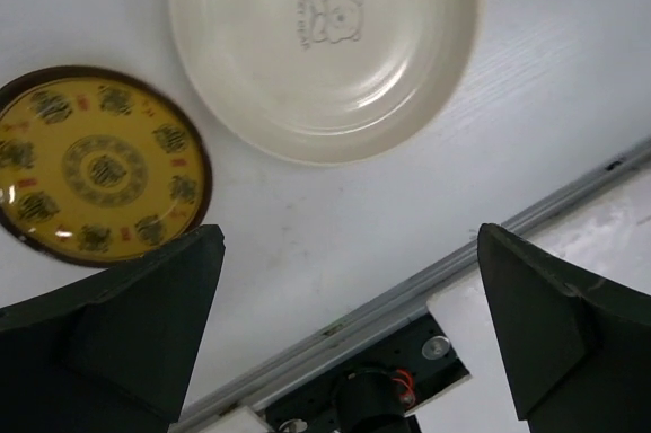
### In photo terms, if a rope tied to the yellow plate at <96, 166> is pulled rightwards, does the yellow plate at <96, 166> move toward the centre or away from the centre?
toward the centre

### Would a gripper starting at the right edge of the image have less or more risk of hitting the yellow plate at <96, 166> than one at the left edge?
less

